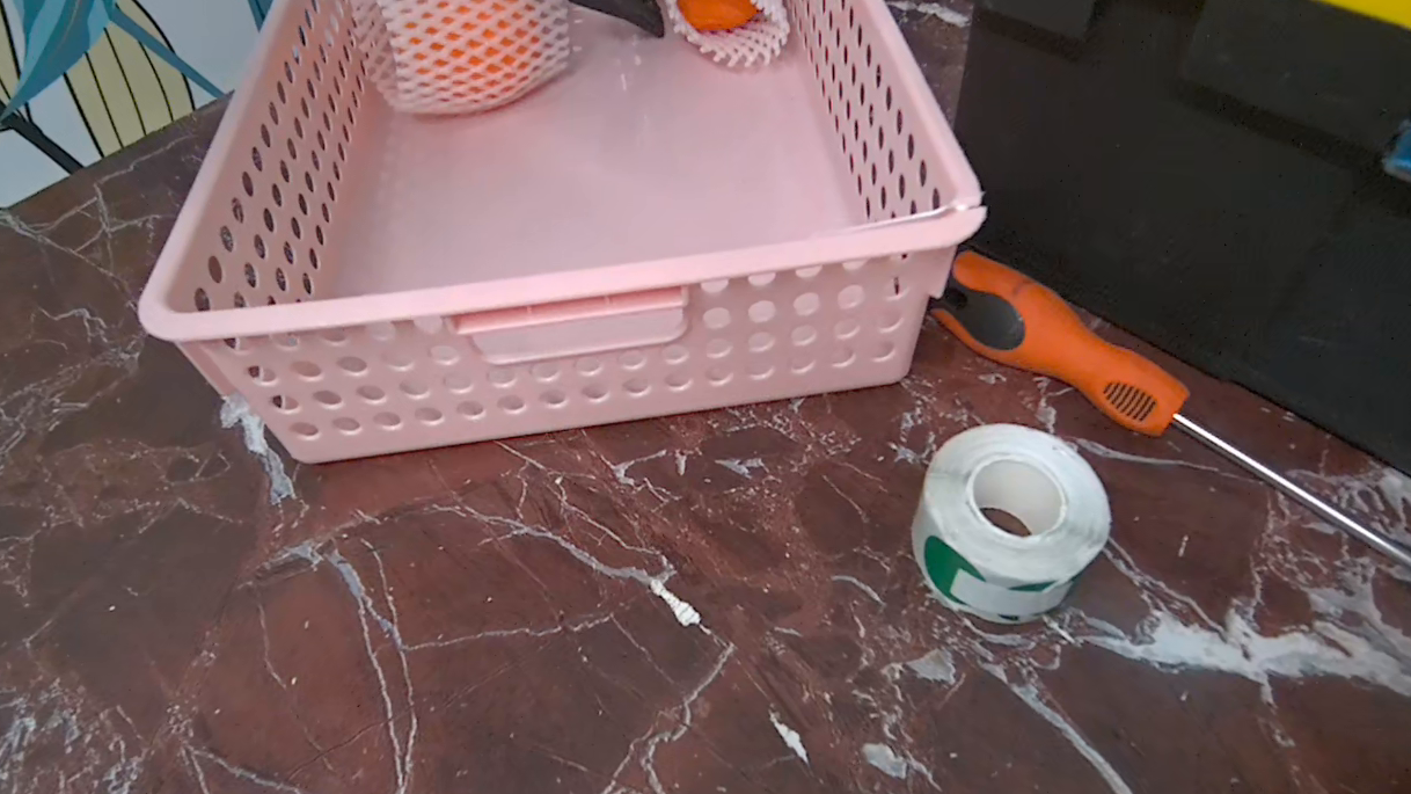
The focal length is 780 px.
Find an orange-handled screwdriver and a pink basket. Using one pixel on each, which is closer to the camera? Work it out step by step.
Orange-handled screwdriver: pixel (1064, 355), depth: about 28.1 cm
Pink basket: pixel (564, 330), depth: about 24.2 cm
Depths: 24.2 < 28.1
Closer: pink basket
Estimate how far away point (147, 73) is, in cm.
49.1
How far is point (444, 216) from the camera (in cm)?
37.9
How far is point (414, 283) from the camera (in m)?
0.353
